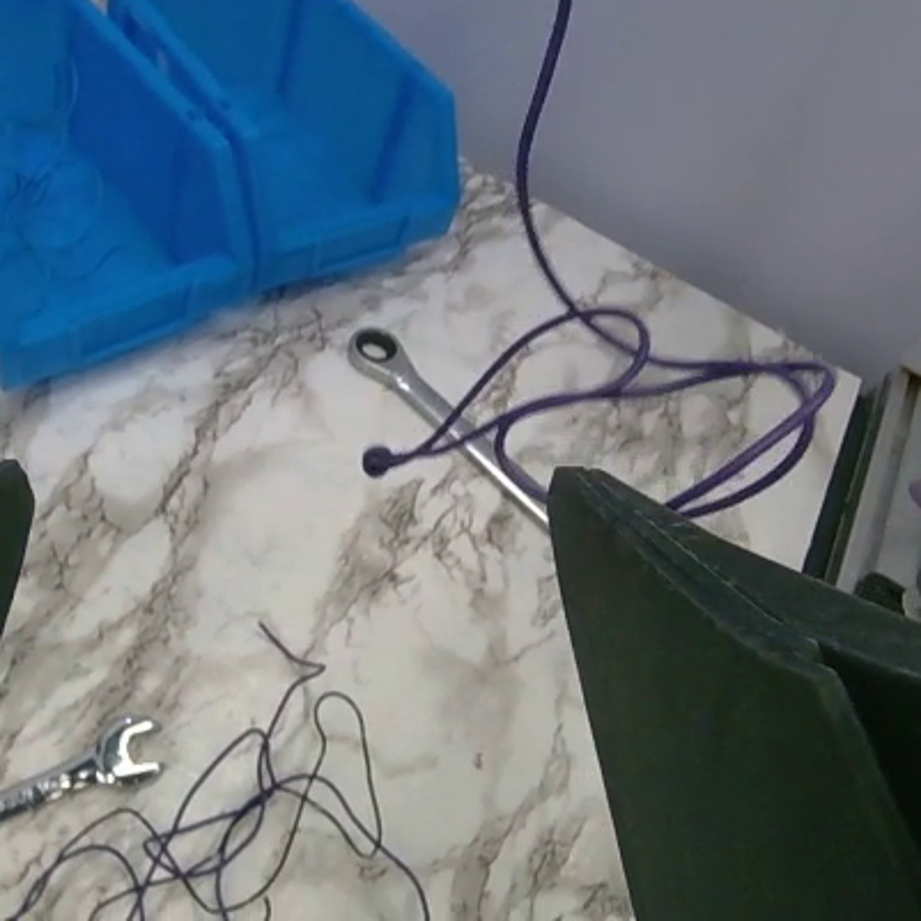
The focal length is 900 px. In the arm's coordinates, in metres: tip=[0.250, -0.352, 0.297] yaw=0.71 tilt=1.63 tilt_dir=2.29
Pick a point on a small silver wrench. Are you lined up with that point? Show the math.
Small silver wrench: at (109, 765)
Spot straight below the gripper: (176, 909)
Gap right in the image ≈ -0.034 m
Gap up in the image ≈ 0.051 m
Image right, in the arm's axes = (cos(yaw), sin(yaw)) = (cos(0.71), sin(0.71)) = (0.758, 0.652)
Image up, in the arm's axes = (-sin(yaw), cos(yaw)) = (-0.652, 0.758)
Move = gap right × image right + gap up × image up = -0.034 × (0.758, 0.652) + 0.051 × (-0.652, 0.758) = (-0.059, 0.016) m
Target = tip + move = (0.250, -0.352) + (-0.059, 0.016) = (0.191, -0.336) m
Distance to move = √((-0.059)² + 0.016²) = 0.061 m
Lined up (within 0.02 m)? 0.061 ≥ 0.02, so no
